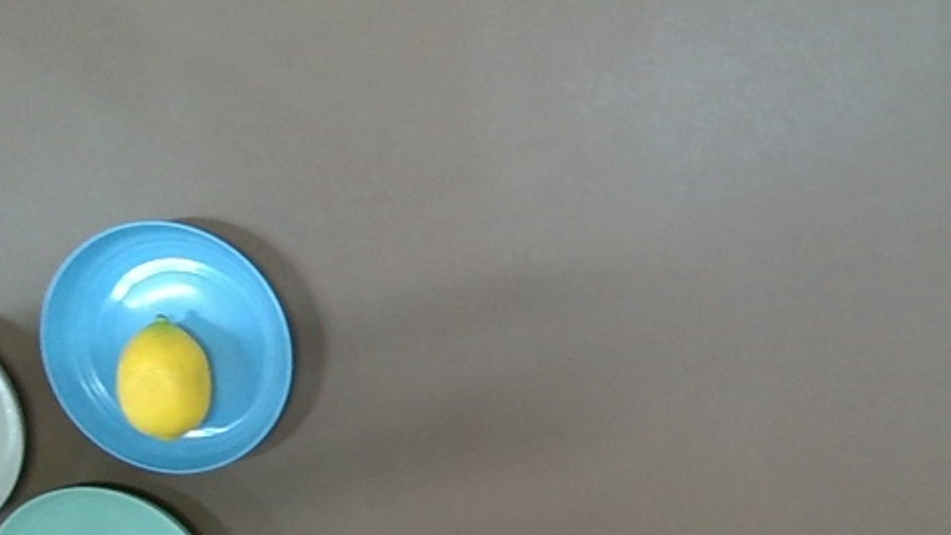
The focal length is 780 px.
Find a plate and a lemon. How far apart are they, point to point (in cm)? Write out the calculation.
Plate: pixel (139, 272), depth: about 58.8 cm
Lemon: pixel (161, 377), depth: about 54.4 cm
Offset across the image: about 8.7 cm
Depth offset = 58.8 - 54.4 = 4.4 cm
Total distance = sqrt(offset across the image^2 + depth offset^2) = sqrt(8.7^2 + 4.4^2) = 9.7 cm
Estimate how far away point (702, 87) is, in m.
0.550
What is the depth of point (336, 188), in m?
0.580
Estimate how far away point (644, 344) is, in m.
0.588
